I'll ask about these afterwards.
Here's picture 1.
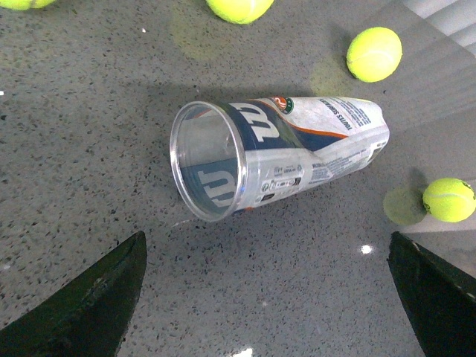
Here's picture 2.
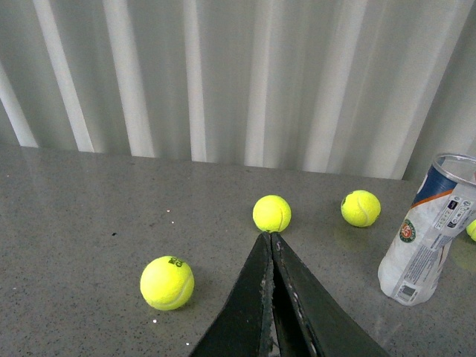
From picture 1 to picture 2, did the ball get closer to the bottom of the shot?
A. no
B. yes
B.
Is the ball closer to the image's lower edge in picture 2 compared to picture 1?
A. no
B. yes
B.
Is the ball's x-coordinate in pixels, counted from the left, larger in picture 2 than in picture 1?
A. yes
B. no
B.
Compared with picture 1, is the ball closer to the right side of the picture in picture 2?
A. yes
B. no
B.
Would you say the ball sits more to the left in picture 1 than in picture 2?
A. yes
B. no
B.
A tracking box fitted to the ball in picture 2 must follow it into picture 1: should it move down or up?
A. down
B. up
B.
